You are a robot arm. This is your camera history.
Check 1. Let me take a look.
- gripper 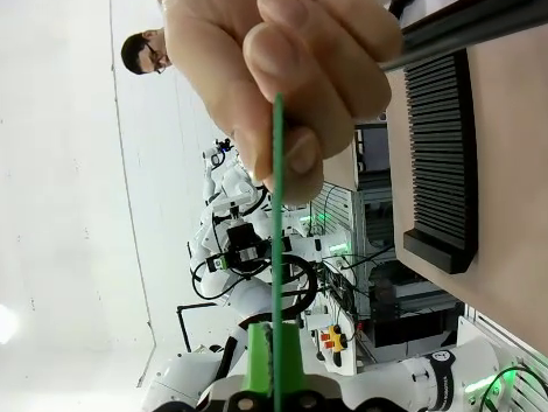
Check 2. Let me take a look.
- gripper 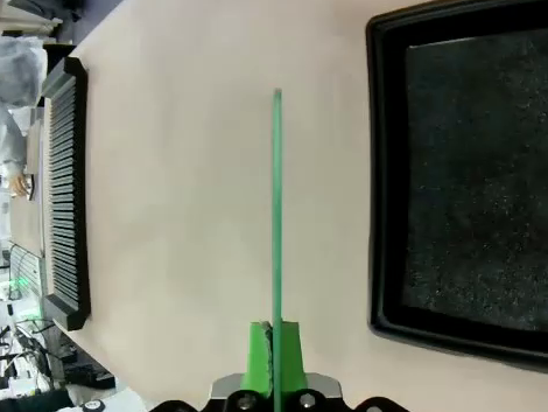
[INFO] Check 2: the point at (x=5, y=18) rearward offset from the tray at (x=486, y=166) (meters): 3.04
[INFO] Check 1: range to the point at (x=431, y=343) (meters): 2.19
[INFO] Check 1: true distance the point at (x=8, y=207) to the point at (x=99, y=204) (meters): 1.26
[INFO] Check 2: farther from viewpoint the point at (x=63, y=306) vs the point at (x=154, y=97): point at (x=63, y=306)
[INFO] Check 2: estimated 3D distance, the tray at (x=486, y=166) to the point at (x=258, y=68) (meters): 0.22
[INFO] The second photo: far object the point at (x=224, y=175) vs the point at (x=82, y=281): point at (x=82, y=281)
